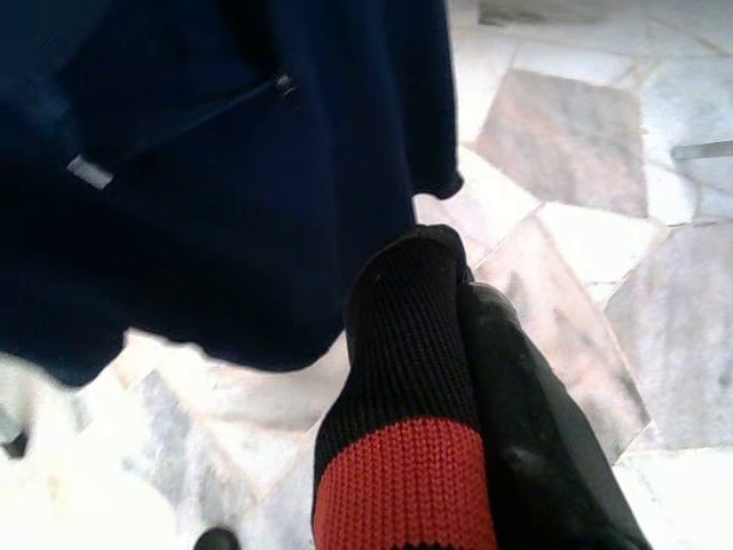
real distance point (42, 464) to point (531, 265):
32 inches
camera depth of point (42, 464):
28 inches
depth difference (point (531, 265) farther than point (189, 534)):
4 inches
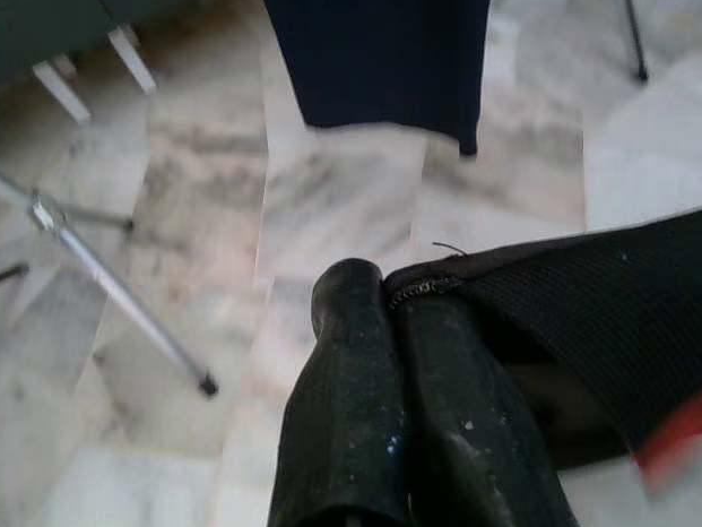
real distance point (693, 85) to the garment seen at (597, 324):
46 inches
camera depth of the garment seen at (597, 324):
3 inches
depth difference (point (243, 141) farther than point (372, 245)):
8 inches
